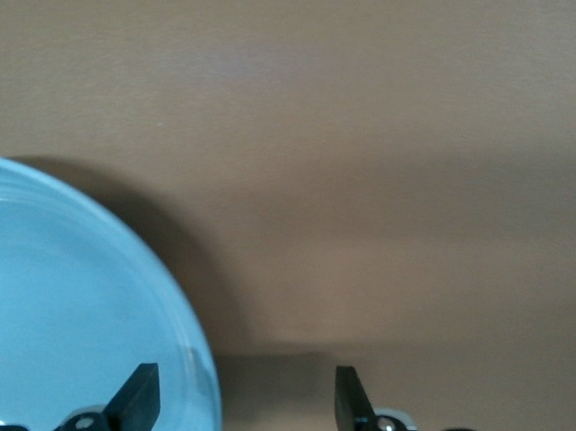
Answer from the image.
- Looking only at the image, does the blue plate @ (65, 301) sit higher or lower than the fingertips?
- Higher.
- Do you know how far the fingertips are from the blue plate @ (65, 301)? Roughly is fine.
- 3 in.
